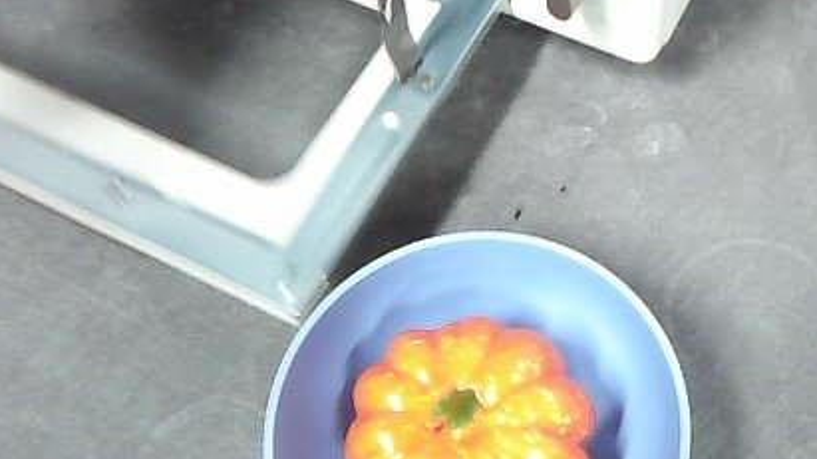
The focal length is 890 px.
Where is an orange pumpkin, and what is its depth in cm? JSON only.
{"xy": [470, 430], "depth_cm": 28.3}
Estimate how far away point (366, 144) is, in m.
0.336
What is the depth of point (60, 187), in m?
0.332
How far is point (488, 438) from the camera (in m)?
0.281
